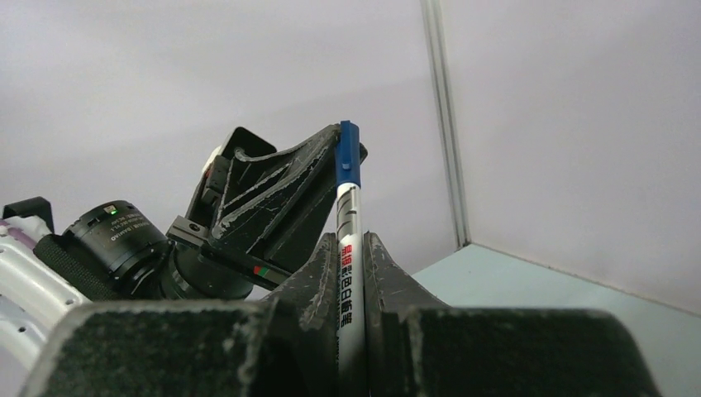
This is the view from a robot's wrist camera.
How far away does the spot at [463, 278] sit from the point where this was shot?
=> about 79.9 cm
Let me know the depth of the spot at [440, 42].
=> about 85.8 cm
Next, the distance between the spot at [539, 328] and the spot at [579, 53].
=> about 72.4 cm
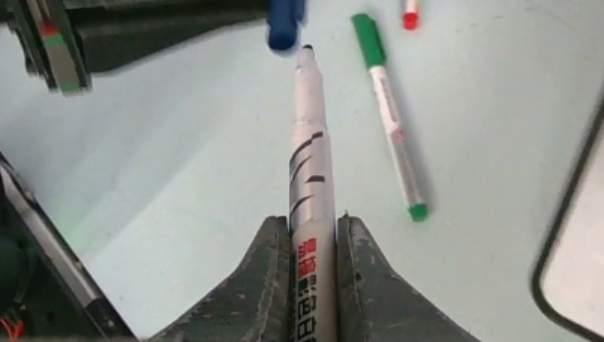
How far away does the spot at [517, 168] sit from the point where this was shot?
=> about 35.2 cm
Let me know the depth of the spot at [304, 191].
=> about 13.5 cm
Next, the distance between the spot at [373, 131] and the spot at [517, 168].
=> about 8.7 cm
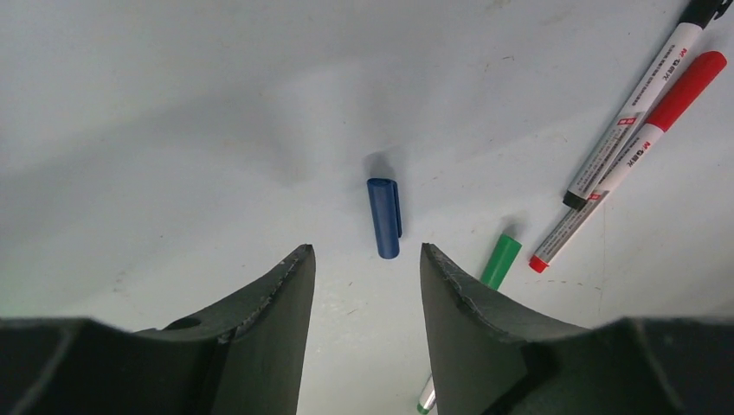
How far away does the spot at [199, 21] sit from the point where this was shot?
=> about 12.7 cm
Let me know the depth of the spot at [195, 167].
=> about 14.9 cm
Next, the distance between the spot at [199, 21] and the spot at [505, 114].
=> about 13.5 cm
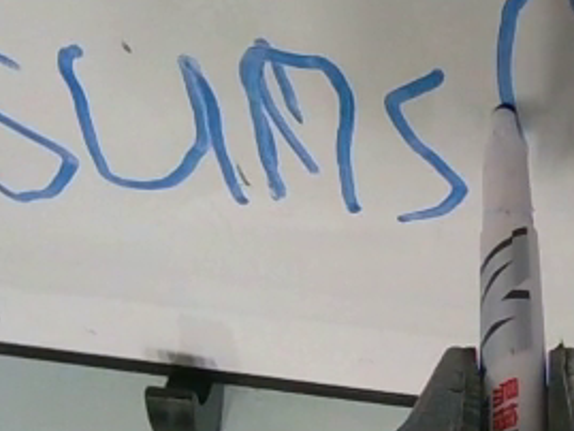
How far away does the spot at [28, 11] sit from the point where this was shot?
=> about 18.9 cm
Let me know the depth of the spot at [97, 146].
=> about 21.2 cm
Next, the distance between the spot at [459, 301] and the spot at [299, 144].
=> about 5.9 cm
